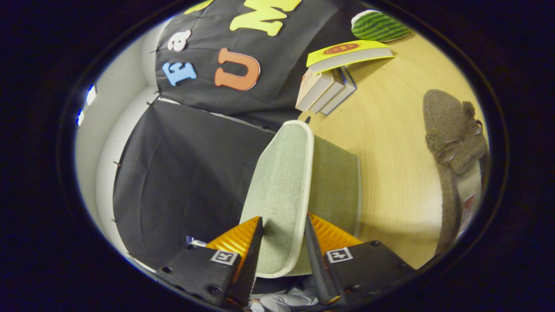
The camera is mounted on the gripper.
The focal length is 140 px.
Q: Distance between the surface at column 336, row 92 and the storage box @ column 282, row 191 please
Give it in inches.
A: Approximately 15.2 inches.
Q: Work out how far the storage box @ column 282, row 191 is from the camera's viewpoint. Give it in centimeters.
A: Close to 14.6 centimeters.
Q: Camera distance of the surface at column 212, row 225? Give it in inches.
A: Estimated at 33.2 inches.
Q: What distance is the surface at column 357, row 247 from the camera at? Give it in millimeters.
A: Approximately 62 millimeters.
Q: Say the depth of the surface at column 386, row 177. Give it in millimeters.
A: Approximately 189 millimeters.
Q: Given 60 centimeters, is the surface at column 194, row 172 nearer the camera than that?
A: No
